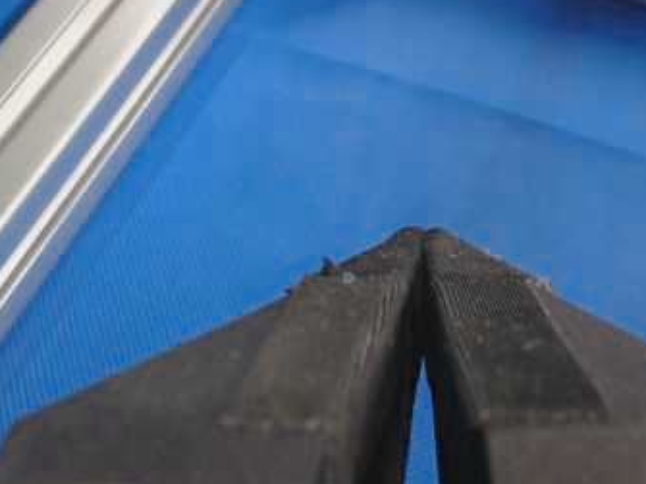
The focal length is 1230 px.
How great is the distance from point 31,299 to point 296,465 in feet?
0.67

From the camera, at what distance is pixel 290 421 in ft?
0.26

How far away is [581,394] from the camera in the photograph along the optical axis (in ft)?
0.27

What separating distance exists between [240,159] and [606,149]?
0.287ft

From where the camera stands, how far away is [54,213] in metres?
0.27

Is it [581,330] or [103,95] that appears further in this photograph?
[103,95]

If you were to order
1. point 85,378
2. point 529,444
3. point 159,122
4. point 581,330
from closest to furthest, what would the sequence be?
1. point 529,444
2. point 581,330
3. point 85,378
4. point 159,122

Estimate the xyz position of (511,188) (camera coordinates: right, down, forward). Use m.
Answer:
(0.044, -0.013, 0.285)

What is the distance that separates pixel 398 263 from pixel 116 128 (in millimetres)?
162

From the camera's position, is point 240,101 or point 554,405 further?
point 240,101

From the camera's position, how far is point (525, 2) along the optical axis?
1.060ft

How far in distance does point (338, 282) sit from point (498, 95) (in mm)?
190

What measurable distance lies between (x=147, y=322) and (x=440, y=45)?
108 millimetres

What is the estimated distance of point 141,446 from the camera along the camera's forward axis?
75 millimetres

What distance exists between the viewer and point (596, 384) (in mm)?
85

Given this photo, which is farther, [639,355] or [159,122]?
[159,122]

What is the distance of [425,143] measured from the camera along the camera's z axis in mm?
293

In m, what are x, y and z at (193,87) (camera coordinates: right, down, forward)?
(-0.032, -0.038, 0.304)

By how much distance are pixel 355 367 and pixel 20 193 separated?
17.9cm

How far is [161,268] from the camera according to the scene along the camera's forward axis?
27.2 centimetres

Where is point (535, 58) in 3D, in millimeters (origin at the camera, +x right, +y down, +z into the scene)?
(54, -47, 310)

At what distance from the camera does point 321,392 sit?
0.277 ft

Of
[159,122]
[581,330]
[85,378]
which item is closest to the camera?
[581,330]
